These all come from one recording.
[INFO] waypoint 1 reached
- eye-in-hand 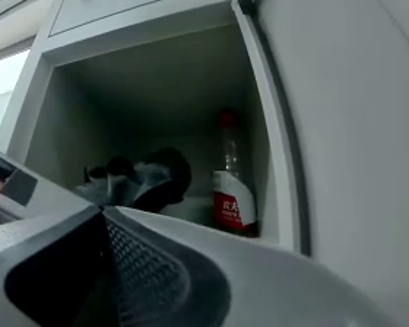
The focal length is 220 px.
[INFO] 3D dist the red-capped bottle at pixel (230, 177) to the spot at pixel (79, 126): 261 mm
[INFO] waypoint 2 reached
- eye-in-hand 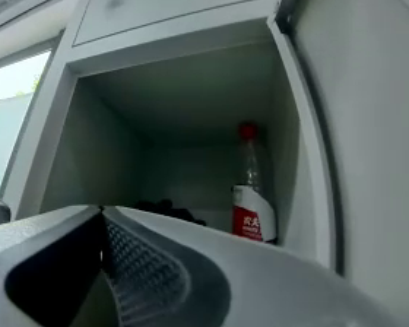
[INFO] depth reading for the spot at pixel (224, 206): 503 mm
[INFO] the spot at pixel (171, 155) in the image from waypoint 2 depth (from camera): 553 mm
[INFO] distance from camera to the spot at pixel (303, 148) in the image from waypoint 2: 243 mm
